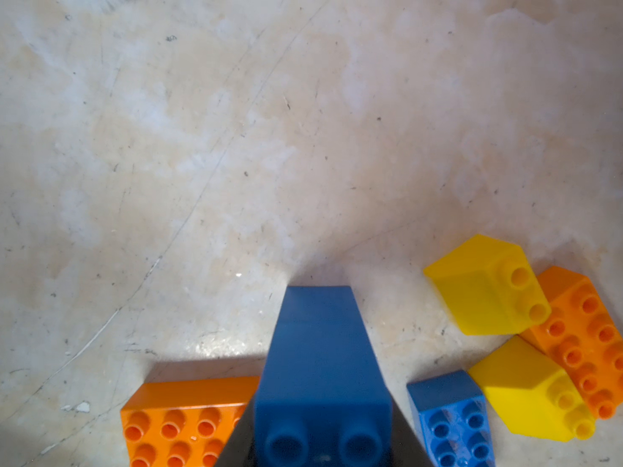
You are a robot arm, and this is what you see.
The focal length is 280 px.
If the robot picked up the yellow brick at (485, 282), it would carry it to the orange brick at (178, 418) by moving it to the left in the frame.
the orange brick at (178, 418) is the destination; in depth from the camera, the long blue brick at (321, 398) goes farther
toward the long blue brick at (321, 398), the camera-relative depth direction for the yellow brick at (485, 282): closer
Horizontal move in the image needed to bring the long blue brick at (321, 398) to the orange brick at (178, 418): left.
